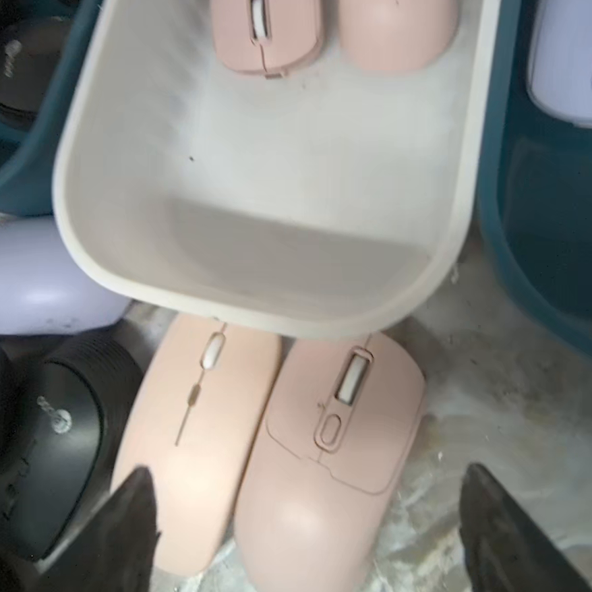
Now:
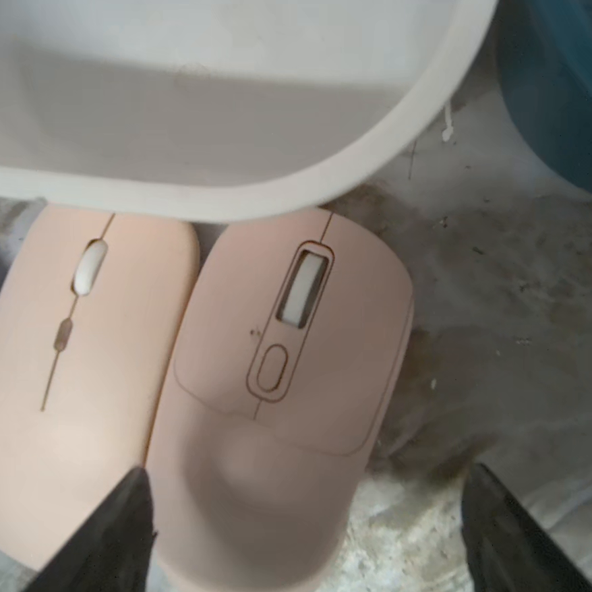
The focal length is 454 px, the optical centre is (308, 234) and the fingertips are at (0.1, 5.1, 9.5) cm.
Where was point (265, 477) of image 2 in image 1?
[320, 504]
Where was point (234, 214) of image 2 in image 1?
[310, 332]
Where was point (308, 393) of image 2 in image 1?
[353, 448]
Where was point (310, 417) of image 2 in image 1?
[353, 465]
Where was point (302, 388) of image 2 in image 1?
[349, 444]
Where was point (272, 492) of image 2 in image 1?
[324, 516]
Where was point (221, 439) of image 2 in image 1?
[294, 474]
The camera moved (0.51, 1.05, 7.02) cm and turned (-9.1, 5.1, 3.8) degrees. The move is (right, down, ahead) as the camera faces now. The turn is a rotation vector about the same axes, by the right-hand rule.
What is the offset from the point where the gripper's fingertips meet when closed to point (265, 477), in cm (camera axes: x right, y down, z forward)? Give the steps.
Same point in image 1: (320, 504)
Lens distortion: small, but non-square pixels can throw off triangulation
Depth by eye ≈ 10.5 cm
Right of the camera ≈ -1.0 cm
Down from the camera ≈ 5.2 cm
Offset = (right, down, depth) - fingertips = (-1.0, 5.2, 10.5) - (0.1, 5.1, 9.5) = (-1.1, 0.1, 1.0) cm
Between the fingers? maybe
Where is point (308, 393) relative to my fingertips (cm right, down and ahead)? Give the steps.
Same point in image 1: (353, 448)
Lens distortion: small, but non-square pixels can throw off triangulation
Depth by eye ≈ 10.6 cm
Right of the camera ≈ 0.0 cm
Down from the camera ≈ 3.5 cm
Offset = (right, down, depth) - fingertips = (0.0, 3.5, 10.6) - (0.1, 5.1, 9.5) = (-0.1, -1.6, 1.1) cm
Between the fingers? no
